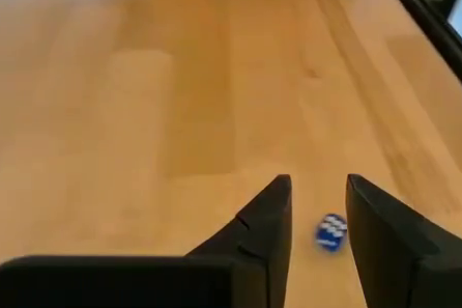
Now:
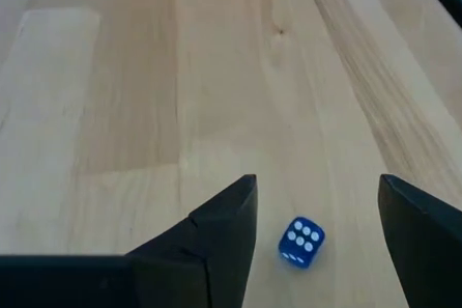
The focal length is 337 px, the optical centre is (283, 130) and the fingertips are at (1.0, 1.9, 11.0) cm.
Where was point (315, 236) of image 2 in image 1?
[343, 226]
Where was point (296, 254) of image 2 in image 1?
[329, 239]
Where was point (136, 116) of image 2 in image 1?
[203, 136]
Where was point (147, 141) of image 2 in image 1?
[213, 155]
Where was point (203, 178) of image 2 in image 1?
[256, 184]
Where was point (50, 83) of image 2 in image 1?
[137, 107]
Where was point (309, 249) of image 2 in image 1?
[338, 236]
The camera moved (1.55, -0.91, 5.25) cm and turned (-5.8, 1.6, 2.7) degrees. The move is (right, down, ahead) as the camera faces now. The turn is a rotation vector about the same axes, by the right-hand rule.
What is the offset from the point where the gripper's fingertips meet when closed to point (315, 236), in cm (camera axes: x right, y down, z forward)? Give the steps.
Match in image 1: (343, 226)
Lens distortion: small
With the camera's turn undone = (343, 226) rotated by (5.8, -1.6, -2.7) degrees = (336, 187)
Parallax in y = 187 - 236 = -49 px
Pixels from centre = 187 - 130 = 57 px
Depth = (focal length · move down - pixels from centre · move ahead) / parallax = (337 · (-0.91) - 57 · 5.25) / (-49) = (-306.67 - 299.25) / (-49) = -605.92 / (-49) = 12.4 cm
Right of the camera = (x - centre x) · depth / focal length = (315 - 283) · 12.4 / 337 = 1.2 cm
Down from the camera = (y - centre y) · depth / focal length = (236 - 130) · 12.4 / 337 = 3.9 cm
Offset = (right, down, depth) - fingertips = (1.2, 3.9, 12.4) - (1.0, 1.9, 11.0) = (0.2, 2.0, 1.4) cm
Would the fingertips close on that exact spot? no
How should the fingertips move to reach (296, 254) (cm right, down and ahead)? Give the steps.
Match in image 1: (329, 239)
Lens distortion: small
With the camera's turn undone = (329, 239) rotated by (5.8, -1.6, -2.7) degrees = (322, 200)
Parallax in y = 200 - 254 = -54 px
Pixels from centre = 200 - 130 = 70 px
Depth = (focal length · move down - pixels from centre · move ahead) / parallax = (337 · (-0.91) - 70 · 5.25) / (-54) = (-306.67 - 367.5) / (-54) = -674.17 / (-54) = 12.5 cm
Right of the camera = (x - centre x) · depth / focal length = (296 - 283) · 12.5 / 337 = 0.5 cm
Down from the camera = (y - centre y) · depth / focal length = (254 - 130) · 12.5 / 337 = 4.6 cm
Offset = (right, down, depth) - fingertips = (0.5, 4.6, 12.5) - (1.0, 1.9, 11.0) = (-0.5, 2.7, 1.5) cm
Would the fingertips close on that exact spot? no
